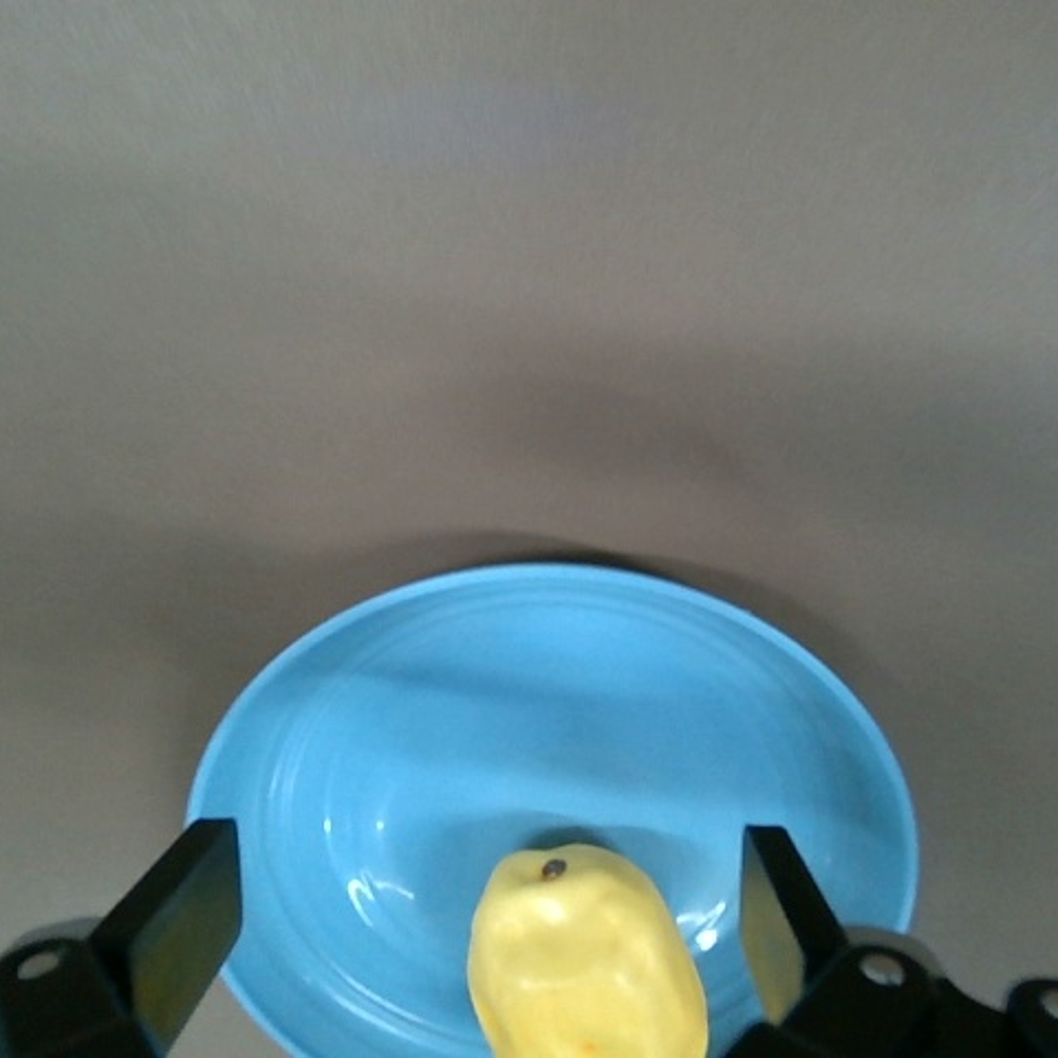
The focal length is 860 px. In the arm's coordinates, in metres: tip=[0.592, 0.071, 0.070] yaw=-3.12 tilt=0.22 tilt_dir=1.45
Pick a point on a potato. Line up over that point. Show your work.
Potato: at (583, 966)
Going straight down, the gripper lands at: (518, 673)
Gap right in the image ~ 0.017 m
Gap up in the image ~ -0.059 m
Image right, in the arm's axes = (cos(yaw), sin(yaw)) = (cos(-3.12), sin(-3.12)) = (-1.000, -0.022)
Image up, in the arm's axes = (-sin(yaw), cos(yaw)) = (0.022, -1.000)
Move = gap right * image right + gap up * image up = 0.017 * (-1.000, -0.022) + (-0.059) * (0.022, -1.000) = (-0.018, 0.059) m
Target = tip + move = (0.592, 0.071) + (-0.018, 0.059) = (0.574, 0.130) m
Distance to move = sqrt((-0.018)**2 + 0.059**2) = 0.062 m
Lined up before the move (within 0.02 m)? 0.062 >= 0.02, so no
